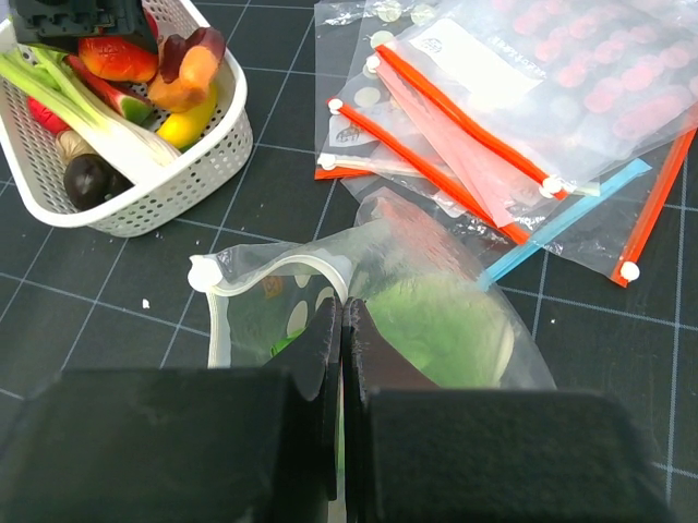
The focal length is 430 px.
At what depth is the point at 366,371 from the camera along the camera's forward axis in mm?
88

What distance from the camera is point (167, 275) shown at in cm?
43.6

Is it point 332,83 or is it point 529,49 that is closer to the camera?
point 529,49

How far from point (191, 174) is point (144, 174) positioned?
42 mm

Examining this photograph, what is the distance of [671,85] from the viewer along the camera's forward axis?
39.8cm

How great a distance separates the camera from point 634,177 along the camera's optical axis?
0.380 m

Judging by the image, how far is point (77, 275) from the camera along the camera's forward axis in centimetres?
45.6

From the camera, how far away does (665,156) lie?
381 millimetres

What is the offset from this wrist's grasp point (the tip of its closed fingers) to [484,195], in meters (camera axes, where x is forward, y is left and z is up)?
(0.236, -0.124, 0.077)

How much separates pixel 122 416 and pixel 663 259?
42.8 cm

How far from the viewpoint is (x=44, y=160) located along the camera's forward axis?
1.491 ft

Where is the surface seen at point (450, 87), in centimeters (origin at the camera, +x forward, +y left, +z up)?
(44.6, -10.5, 18.2)

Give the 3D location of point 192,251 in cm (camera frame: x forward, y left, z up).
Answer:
(44.1, 16.4, 1.0)

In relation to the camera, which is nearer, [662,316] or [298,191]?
[662,316]

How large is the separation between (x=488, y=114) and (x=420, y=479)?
44.5 cm

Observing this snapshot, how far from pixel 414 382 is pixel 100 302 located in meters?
0.448

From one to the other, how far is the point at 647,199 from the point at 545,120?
4.61 inches

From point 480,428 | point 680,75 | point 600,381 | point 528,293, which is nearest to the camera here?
point 480,428

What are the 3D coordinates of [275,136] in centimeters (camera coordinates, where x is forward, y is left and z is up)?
(47.8, 8.4, 14.0)

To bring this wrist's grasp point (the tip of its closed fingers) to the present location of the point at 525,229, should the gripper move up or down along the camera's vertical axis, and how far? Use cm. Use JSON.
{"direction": "up", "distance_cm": 4.6}

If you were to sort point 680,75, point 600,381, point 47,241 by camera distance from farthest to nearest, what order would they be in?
point 47,241 > point 680,75 > point 600,381

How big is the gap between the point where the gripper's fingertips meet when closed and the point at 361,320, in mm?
26

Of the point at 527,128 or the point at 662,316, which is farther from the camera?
the point at 527,128

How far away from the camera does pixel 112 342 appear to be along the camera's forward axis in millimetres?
418

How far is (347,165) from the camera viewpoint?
438 mm

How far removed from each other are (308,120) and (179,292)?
0.232 metres

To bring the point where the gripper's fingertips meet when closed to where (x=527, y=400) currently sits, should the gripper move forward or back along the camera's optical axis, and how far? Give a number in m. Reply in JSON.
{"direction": "back", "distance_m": 0.115}
